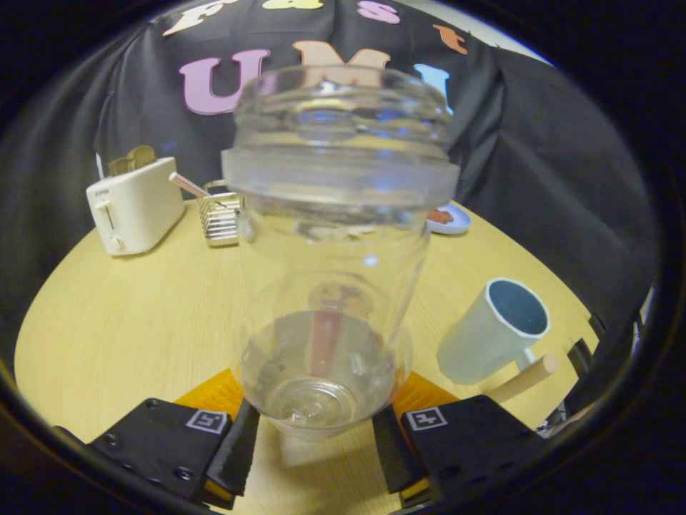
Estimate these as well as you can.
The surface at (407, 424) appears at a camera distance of 63 millimeters.
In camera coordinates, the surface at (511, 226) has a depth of 910 millimeters.
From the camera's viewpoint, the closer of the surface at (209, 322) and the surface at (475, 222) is the surface at (209, 322).
